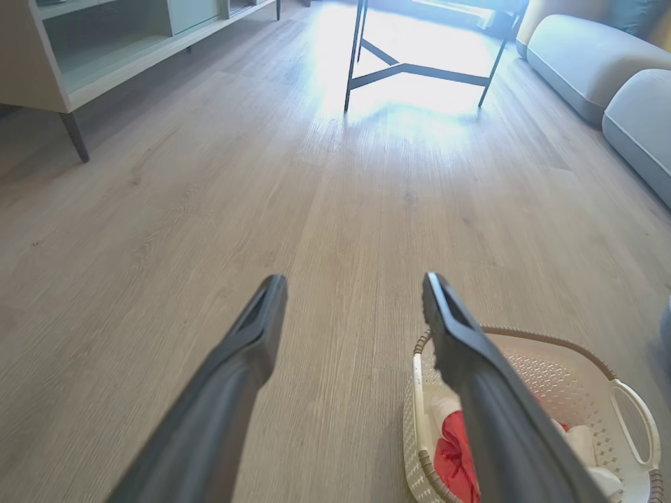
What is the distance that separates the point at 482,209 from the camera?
0.97 m

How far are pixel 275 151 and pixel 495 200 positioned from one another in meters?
0.70

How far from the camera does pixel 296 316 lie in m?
0.67

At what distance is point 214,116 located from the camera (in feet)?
3.98

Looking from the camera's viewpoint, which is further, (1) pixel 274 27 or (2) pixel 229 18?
(1) pixel 274 27

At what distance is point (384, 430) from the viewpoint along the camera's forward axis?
0.53m

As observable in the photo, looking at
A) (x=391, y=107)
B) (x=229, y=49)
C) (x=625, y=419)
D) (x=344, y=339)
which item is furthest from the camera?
(x=229, y=49)

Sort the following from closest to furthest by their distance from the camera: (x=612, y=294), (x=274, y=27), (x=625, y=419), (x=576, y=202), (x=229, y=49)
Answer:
(x=625, y=419), (x=612, y=294), (x=576, y=202), (x=229, y=49), (x=274, y=27)

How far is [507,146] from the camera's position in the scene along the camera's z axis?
129.3 centimetres

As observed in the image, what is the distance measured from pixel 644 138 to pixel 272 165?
4.527 feet

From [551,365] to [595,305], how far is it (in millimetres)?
371

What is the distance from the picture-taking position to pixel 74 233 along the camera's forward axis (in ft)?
2.55

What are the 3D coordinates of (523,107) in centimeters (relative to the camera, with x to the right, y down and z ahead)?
(94.8, -73.0, 163.7)

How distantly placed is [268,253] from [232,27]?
1877 millimetres

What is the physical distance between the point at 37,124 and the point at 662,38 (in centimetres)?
302.0

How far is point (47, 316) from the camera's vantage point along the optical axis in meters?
0.63

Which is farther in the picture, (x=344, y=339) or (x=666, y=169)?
(x=666, y=169)

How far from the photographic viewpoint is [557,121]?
61.51 inches

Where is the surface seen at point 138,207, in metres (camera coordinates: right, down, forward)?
(-0.468, -0.107, 0.854)

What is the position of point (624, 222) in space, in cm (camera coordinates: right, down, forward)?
(91.7, -9.1, 100.1)

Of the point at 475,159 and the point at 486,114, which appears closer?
the point at 475,159

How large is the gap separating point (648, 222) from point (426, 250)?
0.83 metres

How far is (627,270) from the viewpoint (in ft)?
2.76
